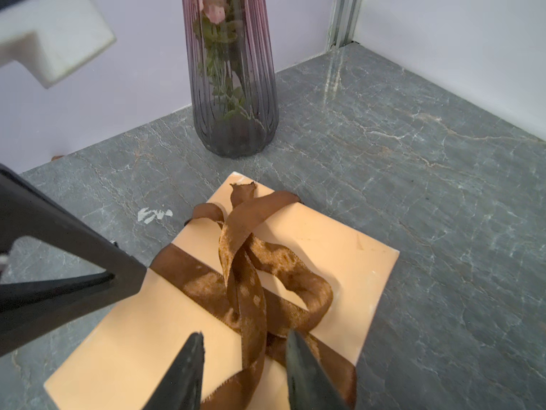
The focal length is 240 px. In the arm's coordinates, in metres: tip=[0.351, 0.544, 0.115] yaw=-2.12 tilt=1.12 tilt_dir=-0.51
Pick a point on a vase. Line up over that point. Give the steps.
Vase: at (232, 93)
Spot straight below the gripper: (248, 360)
Offset right in the picture: about -0.013 m
Offset up in the picture: about 0.208 m
Picture right, in the arm's axes = (cos(yaw), sin(yaw)) = (cos(-2.12), sin(-2.12)) = (-0.522, -0.853)
Picture up, in the arm's axes = (-sin(yaw), cos(yaw)) = (0.853, -0.522)
Move = offset right * picture right + offset up * picture up = -0.013 * (-0.522, -0.853) + 0.208 * (0.853, -0.522) = (0.184, -0.097) m
Target = tip + move = (0.351, 0.544) + (0.184, -0.097) = (0.535, 0.447) m
Distance to move = sqrt(0.184^2 + (-0.097)^2) = 0.208 m
Lined up before moving (within 0.02 m)? 0.208 >= 0.02, so no
